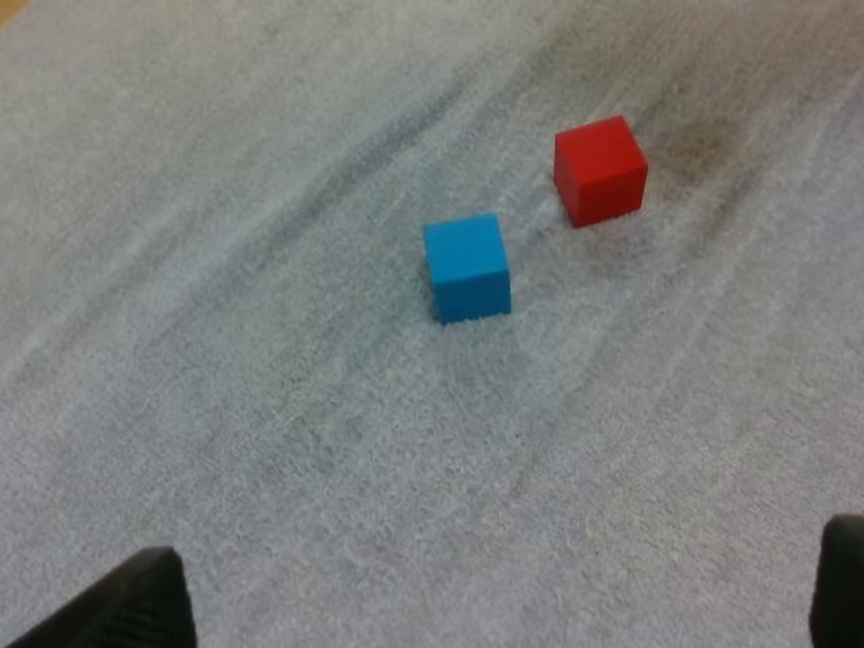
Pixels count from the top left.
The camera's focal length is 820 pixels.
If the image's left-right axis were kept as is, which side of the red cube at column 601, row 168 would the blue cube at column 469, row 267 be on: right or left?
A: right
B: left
B

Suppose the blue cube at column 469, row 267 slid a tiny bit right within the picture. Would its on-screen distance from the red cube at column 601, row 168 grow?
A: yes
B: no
B

